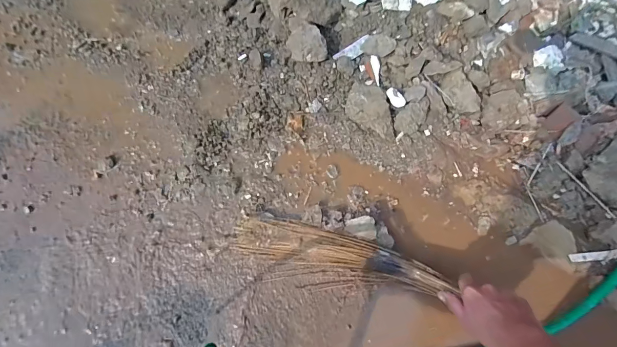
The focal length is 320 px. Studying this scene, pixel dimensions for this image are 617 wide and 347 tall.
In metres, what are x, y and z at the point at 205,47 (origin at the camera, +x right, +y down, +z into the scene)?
(-0.259, -0.317, 0.805)

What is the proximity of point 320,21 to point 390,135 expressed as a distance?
31.6cm

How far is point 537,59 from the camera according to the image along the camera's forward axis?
70.3 cm

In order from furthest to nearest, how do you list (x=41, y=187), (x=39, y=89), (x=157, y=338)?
(x=39, y=89) → (x=41, y=187) → (x=157, y=338)

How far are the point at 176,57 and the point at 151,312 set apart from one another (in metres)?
0.592

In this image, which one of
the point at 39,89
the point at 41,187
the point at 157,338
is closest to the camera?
the point at 157,338

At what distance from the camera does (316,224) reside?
632 mm

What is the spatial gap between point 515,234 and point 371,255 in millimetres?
304

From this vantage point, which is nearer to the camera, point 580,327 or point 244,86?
point 580,327

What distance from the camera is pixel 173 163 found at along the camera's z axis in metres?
0.686

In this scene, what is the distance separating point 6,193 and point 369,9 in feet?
2.915

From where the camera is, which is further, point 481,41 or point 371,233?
point 481,41

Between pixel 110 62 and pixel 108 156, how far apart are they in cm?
26.3

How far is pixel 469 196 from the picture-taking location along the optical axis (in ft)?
2.195

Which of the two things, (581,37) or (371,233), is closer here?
(371,233)

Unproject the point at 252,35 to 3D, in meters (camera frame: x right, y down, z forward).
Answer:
(-0.139, -0.346, 0.800)

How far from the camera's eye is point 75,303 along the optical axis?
1.902 ft

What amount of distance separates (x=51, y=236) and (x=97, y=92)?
1.112 ft

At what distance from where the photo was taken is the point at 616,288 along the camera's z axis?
593 millimetres

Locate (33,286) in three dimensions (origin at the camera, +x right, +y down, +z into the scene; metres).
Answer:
(-0.505, 0.207, 0.585)

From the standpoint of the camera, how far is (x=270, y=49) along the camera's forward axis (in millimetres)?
791

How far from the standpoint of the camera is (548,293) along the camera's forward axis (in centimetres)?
58.2

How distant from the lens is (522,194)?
2.202 ft
